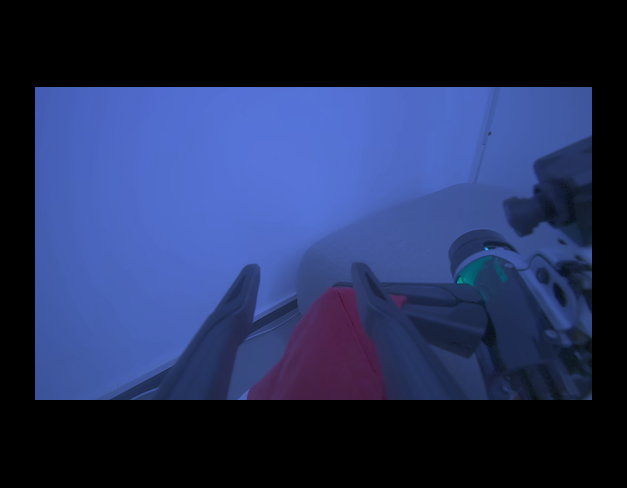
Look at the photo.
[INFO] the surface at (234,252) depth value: 69 cm.
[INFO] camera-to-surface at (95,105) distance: 40 cm.
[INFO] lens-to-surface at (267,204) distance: 71 cm.
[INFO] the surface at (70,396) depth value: 51 cm.
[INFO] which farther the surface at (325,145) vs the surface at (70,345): The surface at (325,145).
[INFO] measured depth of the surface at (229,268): 70 cm.
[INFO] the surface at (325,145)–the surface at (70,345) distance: 85 cm.
